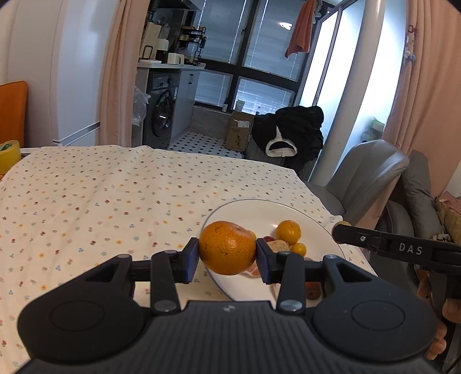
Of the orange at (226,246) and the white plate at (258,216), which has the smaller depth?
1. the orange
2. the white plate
1
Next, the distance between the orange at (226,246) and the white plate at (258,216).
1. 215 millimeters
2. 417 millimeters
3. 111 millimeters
1
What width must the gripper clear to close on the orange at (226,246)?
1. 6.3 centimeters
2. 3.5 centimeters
2
